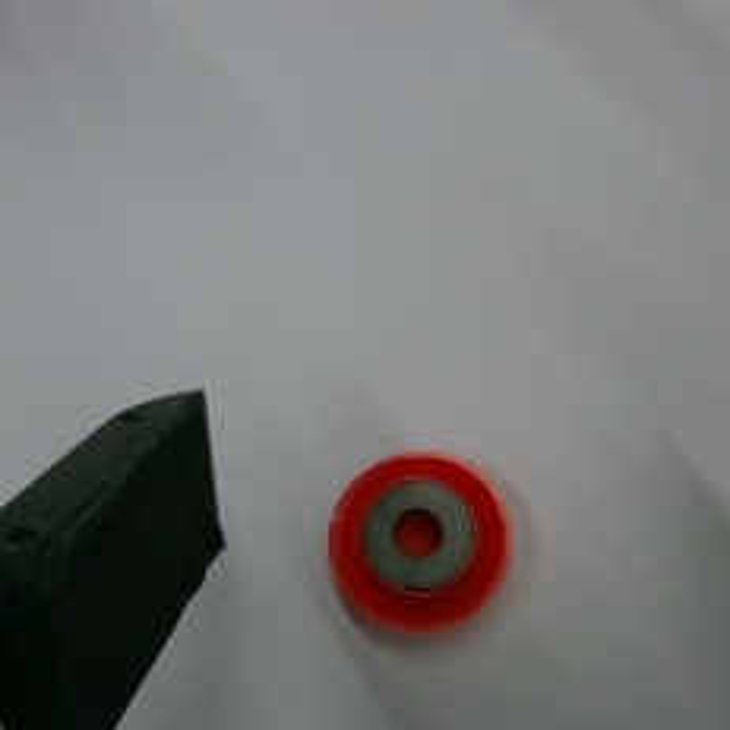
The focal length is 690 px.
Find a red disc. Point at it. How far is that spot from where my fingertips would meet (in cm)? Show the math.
Where the fingertips would meet: pixel (495, 418), depth ≈ 11.2 cm
Red disc: pixel (431, 608), depth ≈ 10.6 cm
Ahead = object depth − fingertip depth = 10.6 − 11.2 = -0.6 cm
Right of the fingertips ≈ -1.0 cm
Down from the fingertips ≈ 2.9 cm
Distance = √(ahead² + right² + down²) = √((-0.6)² + (-1.0)² + 2.9²) = 3.1 cm
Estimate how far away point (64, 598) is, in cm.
6.0
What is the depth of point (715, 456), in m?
0.12
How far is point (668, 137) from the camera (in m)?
0.16
